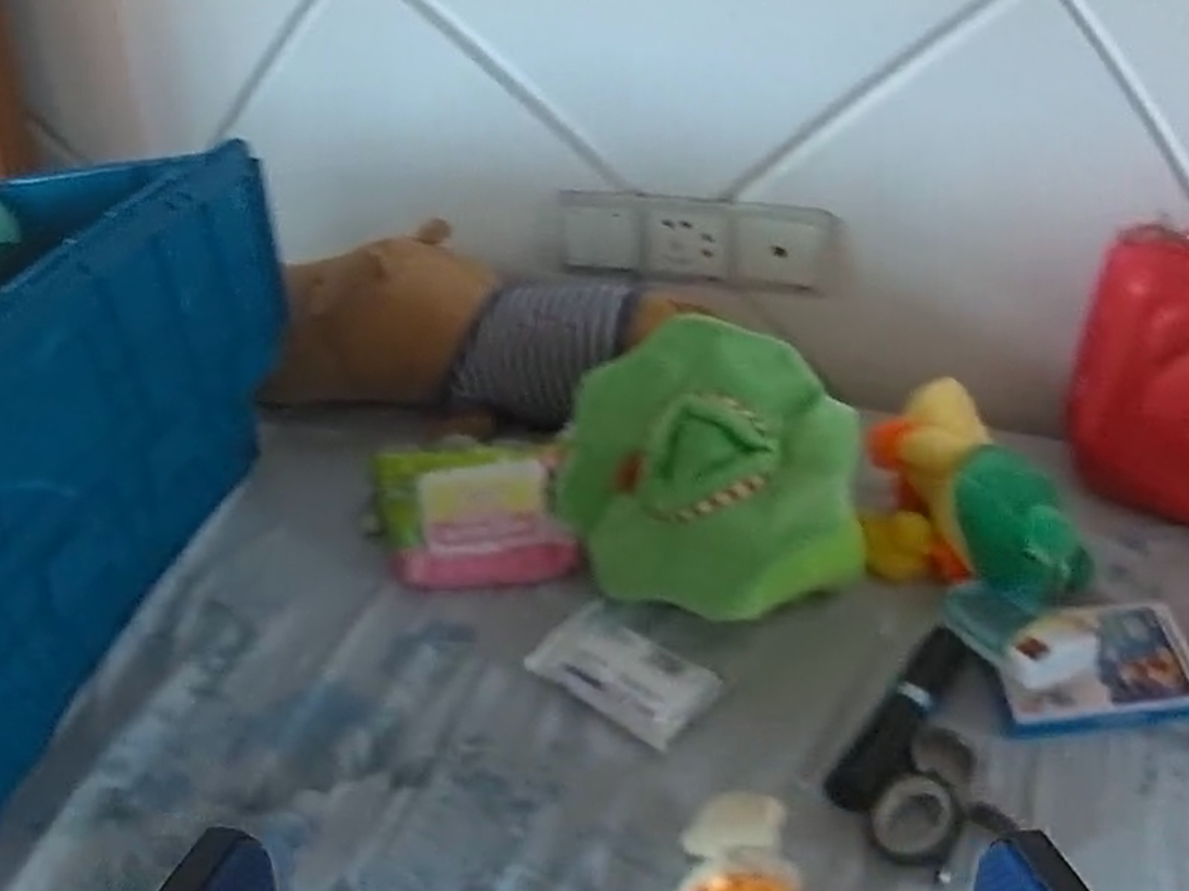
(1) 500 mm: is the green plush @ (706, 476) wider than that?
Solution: no
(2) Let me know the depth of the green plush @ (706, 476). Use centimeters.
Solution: Along the camera's viewing axis, the green plush @ (706, 476) is 61.3 cm out.
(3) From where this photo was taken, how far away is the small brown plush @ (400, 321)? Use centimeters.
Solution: The small brown plush @ (400, 321) sits 76.9 cm from the camera.
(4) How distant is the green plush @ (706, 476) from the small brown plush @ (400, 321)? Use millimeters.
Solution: In the real scene, the small brown plush @ (400, 321) and the green plush @ (706, 476) are separated by 335 mm, point to point.
